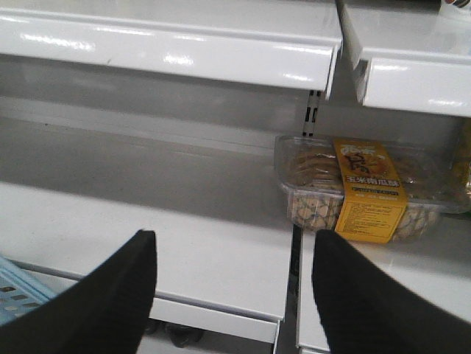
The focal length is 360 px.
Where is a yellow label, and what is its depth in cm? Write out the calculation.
Pixel: (375, 203)
Edges: (344, 190), (403, 189)
Size in pixels = sqrt((403 - 344)^2 + (190 - 189)^2) = 59 px
Actual size: about 7.4 cm
Depth = focal length * actual size / size in pixels = 360 * 7.4 / 59 = 45.2 cm
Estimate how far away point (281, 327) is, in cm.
39.9
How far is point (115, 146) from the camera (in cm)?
69.2
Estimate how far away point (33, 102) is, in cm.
74.0
